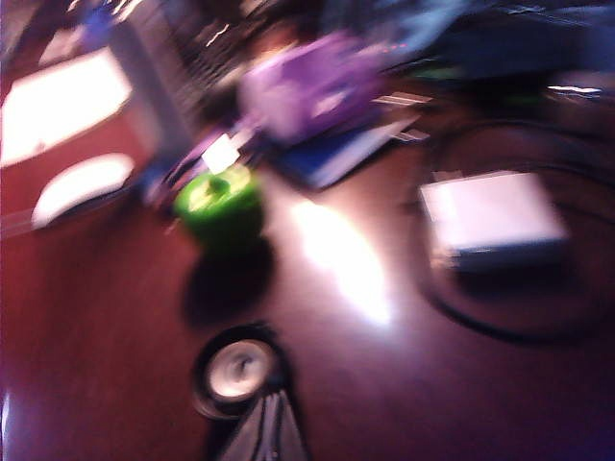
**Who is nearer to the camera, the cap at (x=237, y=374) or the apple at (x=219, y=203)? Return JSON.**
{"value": "cap"}

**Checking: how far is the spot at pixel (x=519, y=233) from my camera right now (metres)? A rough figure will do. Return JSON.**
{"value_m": 0.32}

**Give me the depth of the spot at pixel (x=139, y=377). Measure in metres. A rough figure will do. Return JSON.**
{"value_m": 0.33}

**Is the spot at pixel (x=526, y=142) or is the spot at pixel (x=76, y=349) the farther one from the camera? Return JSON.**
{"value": "spot at pixel (x=526, y=142)"}

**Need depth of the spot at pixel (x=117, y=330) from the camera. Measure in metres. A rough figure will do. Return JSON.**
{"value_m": 0.37}

